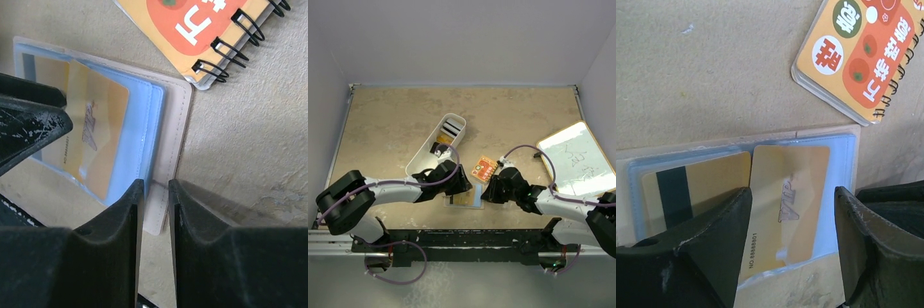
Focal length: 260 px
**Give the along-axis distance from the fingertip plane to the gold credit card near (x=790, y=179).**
~1.8 centimetres

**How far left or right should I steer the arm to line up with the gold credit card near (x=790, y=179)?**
left 0.2 centimetres

